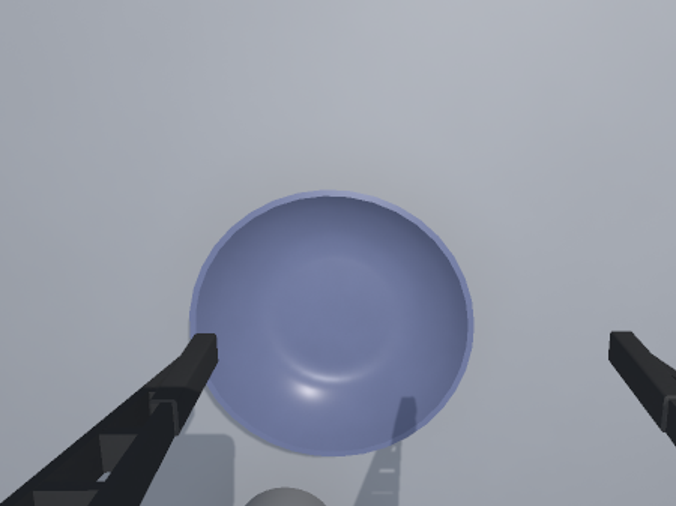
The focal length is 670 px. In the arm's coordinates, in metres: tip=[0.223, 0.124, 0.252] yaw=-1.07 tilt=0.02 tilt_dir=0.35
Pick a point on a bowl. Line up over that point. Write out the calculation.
Bowl: at (334, 322)
Spot straight below the gripper: (395, 188)
Offset right in the image ≈ -0.033 m
Offset up in the image ≈ -0.071 m
Image right, in the arm's axes = (cos(yaw), sin(yaw)) = (cos(-1.07), sin(-1.07)) = (0.480, -0.877)
Image up, in the arm's axes = (-sin(yaw), cos(yaw)) = (0.877, 0.480)
Move = offset right · image right + offset up · image up = -0.033 · (0.480, -0.877) + (-0.071) · (0.877, 0.480) = (-0.078, -0.005) m
New position = tip + move = (0.223, 0.124) + (-0.078, -0.005) = (0.145, 0.119) m
Length of the move = √((-0.078)² + (-0.005)²) = 0.078 m
Lined up to begin with (within 0.02 m)? 0.078 ≥ 0.02, so no
